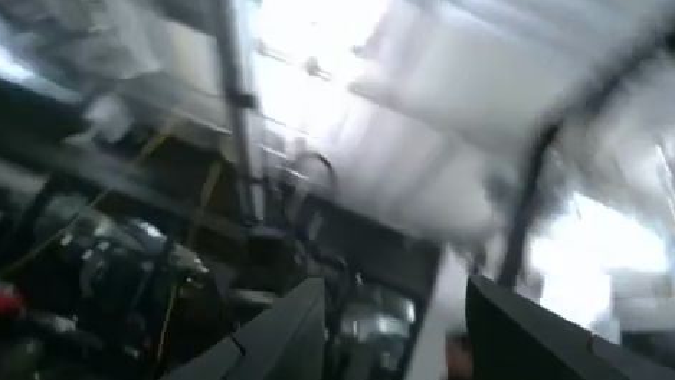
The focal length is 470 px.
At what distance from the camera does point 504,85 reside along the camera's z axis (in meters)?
2.60

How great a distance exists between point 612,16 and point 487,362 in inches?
90.03

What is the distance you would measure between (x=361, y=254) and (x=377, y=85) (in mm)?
2452

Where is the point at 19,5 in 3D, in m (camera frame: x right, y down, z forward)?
(-2.139, -1.242, 3.282)

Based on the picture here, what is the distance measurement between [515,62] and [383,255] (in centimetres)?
301.9

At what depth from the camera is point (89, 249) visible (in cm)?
452.9

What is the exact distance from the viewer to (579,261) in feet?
12.97

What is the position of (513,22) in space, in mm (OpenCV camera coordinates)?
(811, -771, 2146)

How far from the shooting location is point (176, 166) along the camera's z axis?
4813mm

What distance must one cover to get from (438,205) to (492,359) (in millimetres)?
4330

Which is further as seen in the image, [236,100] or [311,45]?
[311,45]

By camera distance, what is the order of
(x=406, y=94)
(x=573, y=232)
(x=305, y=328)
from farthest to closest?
(x=573, y=232) → (x=406, y=94) → (x=305, y=328)

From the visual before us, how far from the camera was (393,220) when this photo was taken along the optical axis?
4975 mm

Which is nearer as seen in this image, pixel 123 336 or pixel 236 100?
pixel 236 100

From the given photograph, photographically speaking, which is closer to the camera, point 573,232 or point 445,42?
point 445,42

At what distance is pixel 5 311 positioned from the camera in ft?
13.43

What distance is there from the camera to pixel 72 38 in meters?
3.48

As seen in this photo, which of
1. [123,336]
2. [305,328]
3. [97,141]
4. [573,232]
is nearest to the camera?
[305,328]

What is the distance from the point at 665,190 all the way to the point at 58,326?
5.01m

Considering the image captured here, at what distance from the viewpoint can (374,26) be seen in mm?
2475

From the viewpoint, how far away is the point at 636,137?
104.77 inches

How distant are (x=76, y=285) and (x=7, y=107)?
188.6 centimetres

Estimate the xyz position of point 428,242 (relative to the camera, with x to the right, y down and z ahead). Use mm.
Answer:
(1019, 591, 5162)
